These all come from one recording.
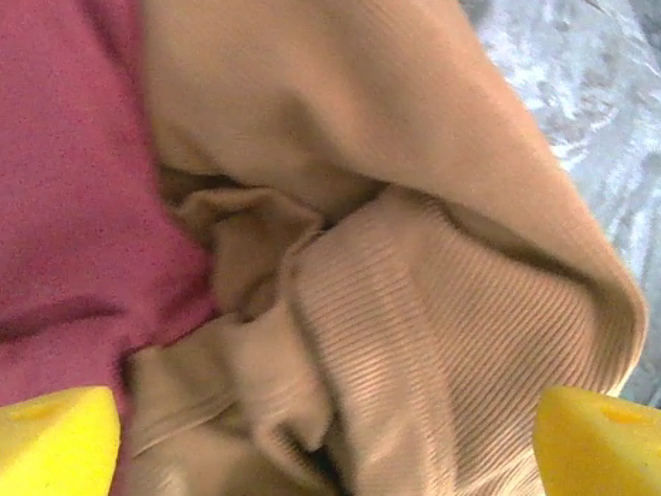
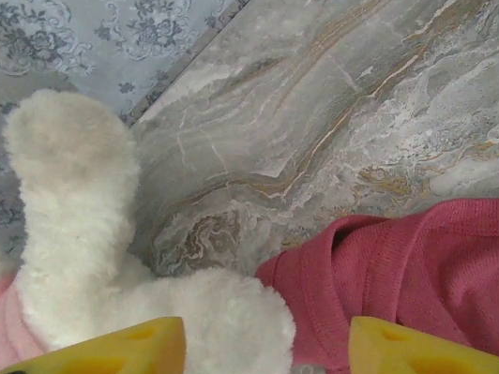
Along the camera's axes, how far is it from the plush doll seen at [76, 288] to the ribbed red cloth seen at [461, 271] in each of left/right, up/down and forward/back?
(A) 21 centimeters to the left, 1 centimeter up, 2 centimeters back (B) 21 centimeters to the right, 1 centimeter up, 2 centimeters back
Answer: (B) 21 centimeters to the right, 1 centimeter up, 2 centimeters back
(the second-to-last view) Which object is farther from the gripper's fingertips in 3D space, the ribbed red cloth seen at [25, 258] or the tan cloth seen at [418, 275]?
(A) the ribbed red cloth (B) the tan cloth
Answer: (A) the ribbed red cloth
